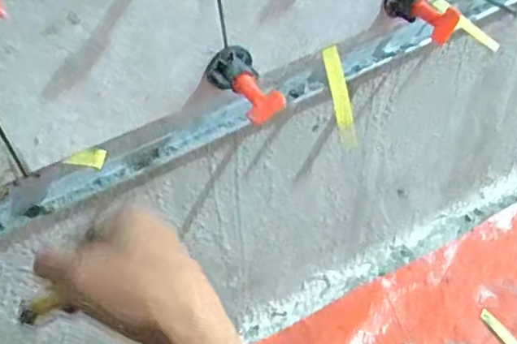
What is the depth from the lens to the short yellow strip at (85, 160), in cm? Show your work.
Edge pixels: (65, 159), (102, 166)
Physical size across the line of sight ≈ 2.5 cm
Size in pixels = sqrt((102 - 65)^2 + (166 - 159)^2) = 38 px
Focal length ≈ 620 px
Depth = focal length * physical size / size in pixels = 620 * 2.5 / 38 = 40.8 cm
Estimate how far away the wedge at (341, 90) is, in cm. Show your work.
Edge pixels: (329, 46), (351, 147)
Physical size across the line of sight ≈ 7.7 cm
Size in pixels = sqrt((351 - 329)^2 + (147 - 46)^2) = 103 px
Depth = focal length * physical size / size in pixels = 620 * 7.7 / 103 = 46.3 cm
